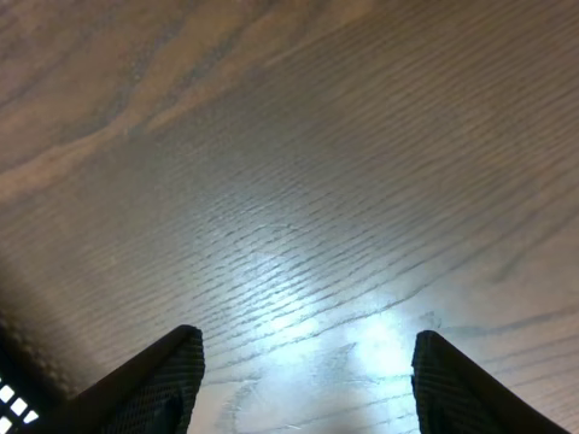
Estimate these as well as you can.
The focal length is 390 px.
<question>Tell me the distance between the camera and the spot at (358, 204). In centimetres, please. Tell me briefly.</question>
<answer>23.0 cm or so.</answer>
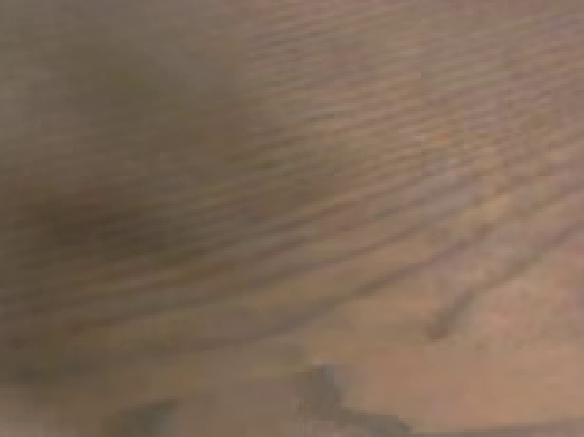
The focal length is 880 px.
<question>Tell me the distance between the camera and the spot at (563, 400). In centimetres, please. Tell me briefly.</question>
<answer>34.3 cm or so.</answer>
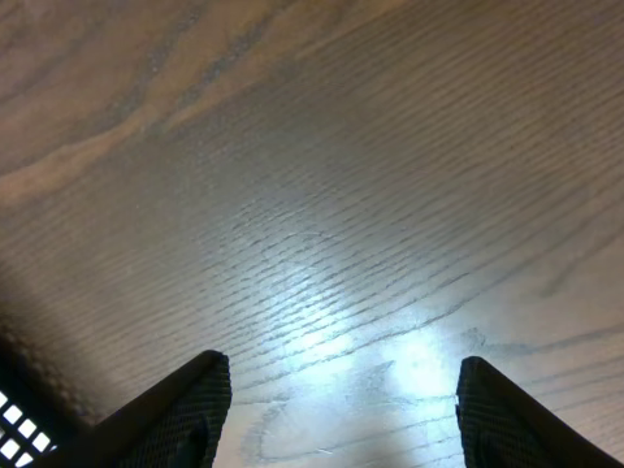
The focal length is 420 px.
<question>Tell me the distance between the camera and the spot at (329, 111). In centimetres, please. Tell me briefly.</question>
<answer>21.1 cm or so.</answer>
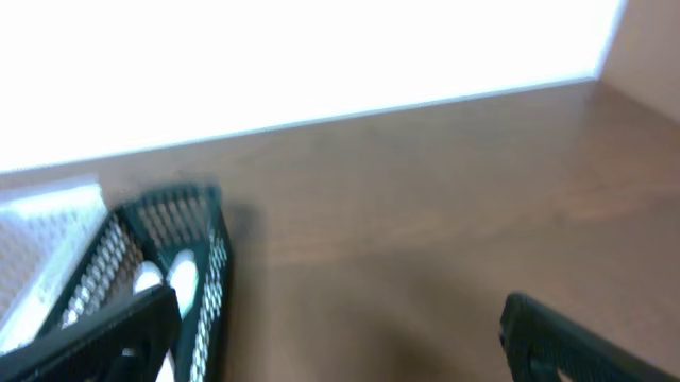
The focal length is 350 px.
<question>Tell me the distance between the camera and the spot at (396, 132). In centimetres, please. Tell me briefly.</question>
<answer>59.8 cm or so.</answer>
